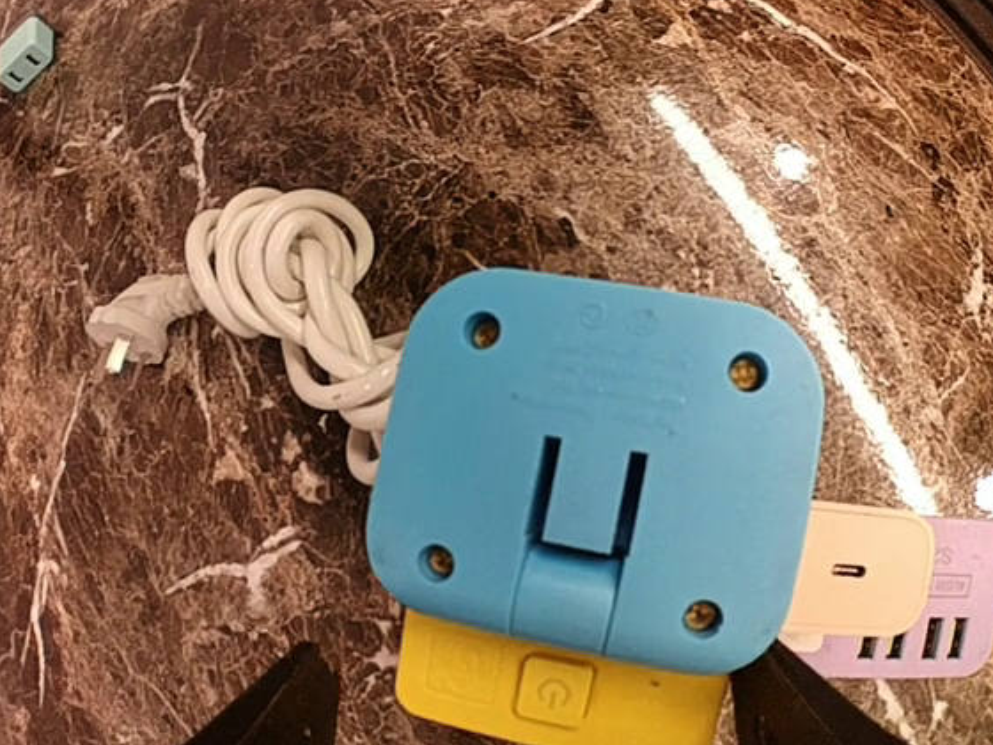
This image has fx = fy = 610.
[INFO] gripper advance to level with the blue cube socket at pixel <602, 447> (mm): 9
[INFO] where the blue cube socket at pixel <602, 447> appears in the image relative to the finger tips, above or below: above
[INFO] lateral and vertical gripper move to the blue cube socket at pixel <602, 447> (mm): right: 9, up: 40
